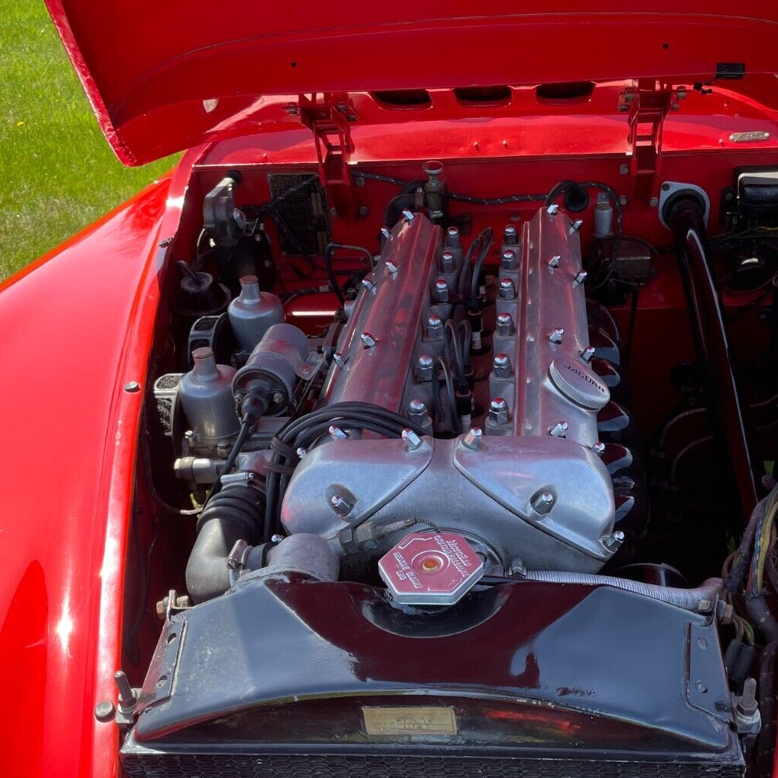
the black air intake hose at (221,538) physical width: 0.2 ft.
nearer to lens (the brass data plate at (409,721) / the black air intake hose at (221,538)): The brass data plate.
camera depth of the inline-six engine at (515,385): 5.3 ft.
